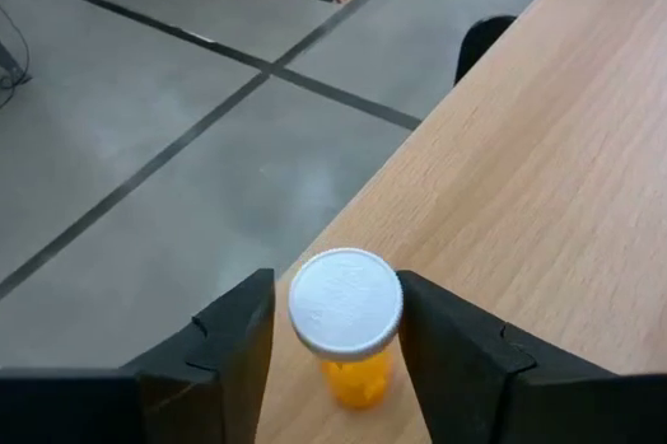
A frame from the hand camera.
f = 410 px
Check the distance from my fingertips to the white cap at x=343, y=319. In millimeters, please. No need to be exact.
About 21 millimeters from the white cap at x=343, y=319.
